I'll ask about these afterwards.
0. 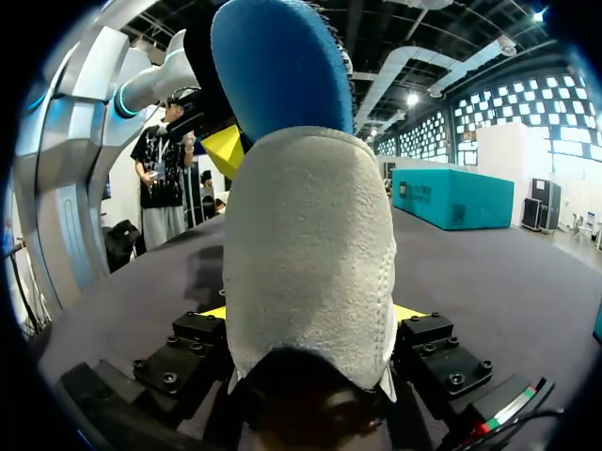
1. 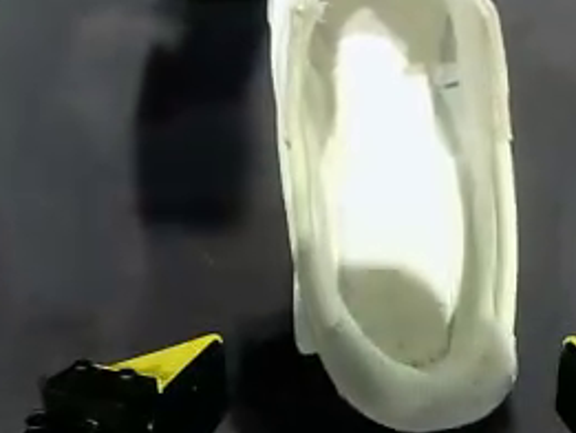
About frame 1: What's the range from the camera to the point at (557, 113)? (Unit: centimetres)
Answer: Approximately 21.0 cm.
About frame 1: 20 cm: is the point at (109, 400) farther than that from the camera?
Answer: No
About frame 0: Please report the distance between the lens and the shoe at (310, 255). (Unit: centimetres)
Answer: 5.8 cm from the camera.
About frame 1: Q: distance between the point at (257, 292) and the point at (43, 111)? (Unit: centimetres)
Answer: They're about 18.1 cm apart.
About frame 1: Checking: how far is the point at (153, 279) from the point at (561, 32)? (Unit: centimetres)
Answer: Approximately 26.4 cm.
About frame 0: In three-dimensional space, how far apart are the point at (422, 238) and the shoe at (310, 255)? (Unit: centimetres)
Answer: Approximately 35.6 cm.
